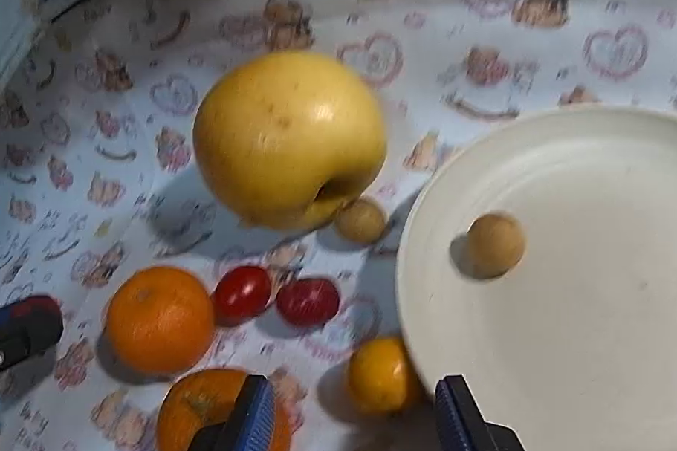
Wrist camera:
Operator: How wide does the cherry tomato near (243, 289) measure in centimeters? No need to be exact.
Robot: roughly 3 cm
Operator: Figure out whether the cream plate or the cherry tomato near (243, 289) is nearer the camera.
Robot: the cream plate
